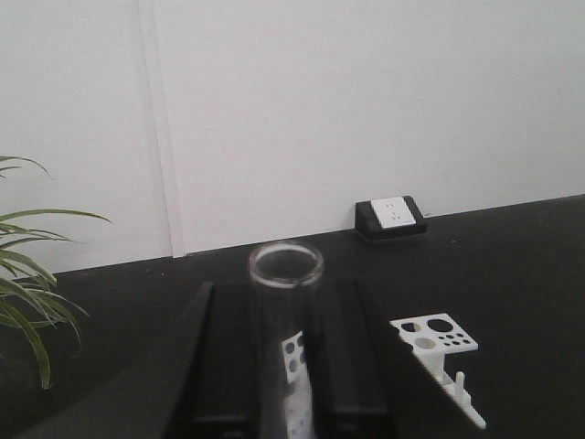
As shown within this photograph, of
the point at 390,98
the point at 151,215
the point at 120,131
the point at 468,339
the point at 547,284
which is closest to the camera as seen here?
the point at 468,339

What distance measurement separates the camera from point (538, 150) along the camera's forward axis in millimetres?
1193

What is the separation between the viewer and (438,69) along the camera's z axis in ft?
3.43

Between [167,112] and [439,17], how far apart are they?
24.76 inches

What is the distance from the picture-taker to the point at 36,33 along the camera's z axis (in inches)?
32.12

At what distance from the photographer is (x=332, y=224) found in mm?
1096

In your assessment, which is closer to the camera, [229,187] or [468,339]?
[468,339]

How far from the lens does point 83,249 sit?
0.95 meters

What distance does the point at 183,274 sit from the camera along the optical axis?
91.9 cm

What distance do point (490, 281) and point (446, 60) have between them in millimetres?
512

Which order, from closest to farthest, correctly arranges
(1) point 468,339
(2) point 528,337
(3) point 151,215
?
(1) point 468,339 → (2) point 528,337 → (3) point 151,215

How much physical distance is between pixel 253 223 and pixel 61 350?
47.0 cm

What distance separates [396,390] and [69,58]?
3.004 ft

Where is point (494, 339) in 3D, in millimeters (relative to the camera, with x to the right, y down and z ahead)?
(316, 210, 678)

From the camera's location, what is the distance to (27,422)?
0.56m

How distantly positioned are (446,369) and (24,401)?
22.25 inches

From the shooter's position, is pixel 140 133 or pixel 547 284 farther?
pixel 140 133

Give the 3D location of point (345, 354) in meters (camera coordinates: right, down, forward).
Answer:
(0.012, 0.030, 0.087)

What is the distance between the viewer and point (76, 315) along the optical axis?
790 millimetres

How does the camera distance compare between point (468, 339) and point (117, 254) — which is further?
point (117, 254)

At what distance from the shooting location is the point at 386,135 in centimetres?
106.3

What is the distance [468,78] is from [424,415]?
3.719ft

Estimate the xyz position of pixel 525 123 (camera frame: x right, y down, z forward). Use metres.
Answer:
(0.617, -0.190, 1.156)
